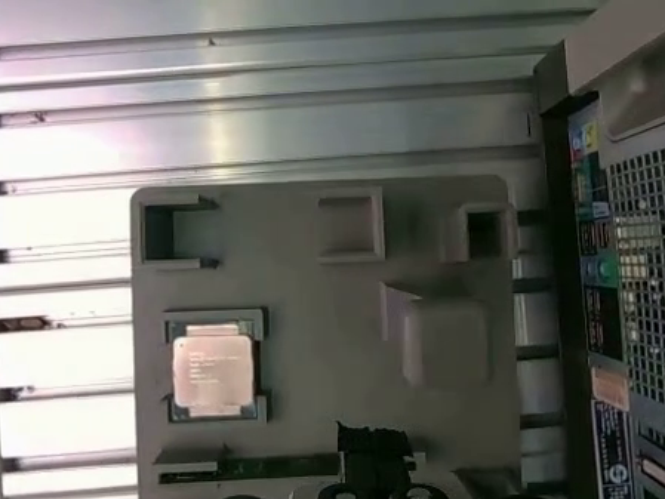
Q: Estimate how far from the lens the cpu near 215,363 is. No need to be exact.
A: 32 cm
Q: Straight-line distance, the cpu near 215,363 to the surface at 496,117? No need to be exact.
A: 21 cm
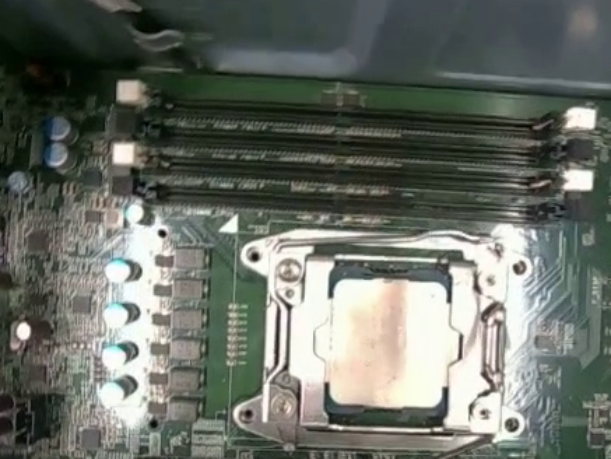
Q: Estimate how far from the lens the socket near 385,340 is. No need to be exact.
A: 19 cm
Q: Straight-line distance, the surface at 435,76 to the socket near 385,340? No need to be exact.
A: 9 cm
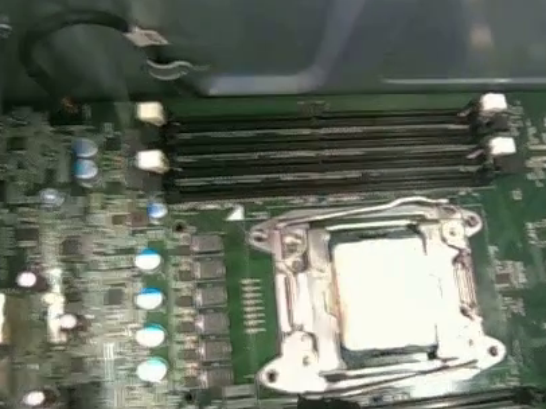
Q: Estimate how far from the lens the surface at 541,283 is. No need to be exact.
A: 23 cm
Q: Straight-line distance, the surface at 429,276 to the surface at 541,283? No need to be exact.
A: 6 cm
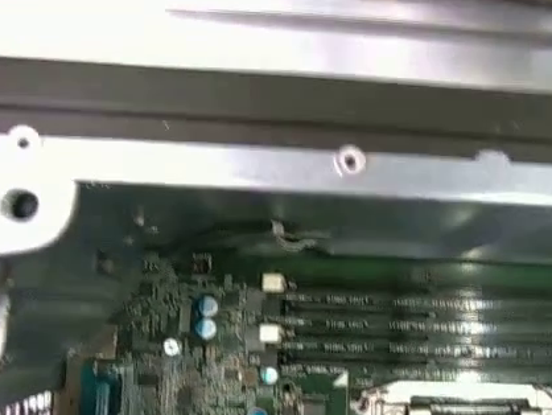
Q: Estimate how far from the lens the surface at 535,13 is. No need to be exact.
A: 29 cm
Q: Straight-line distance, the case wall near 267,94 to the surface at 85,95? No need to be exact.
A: 3 cm
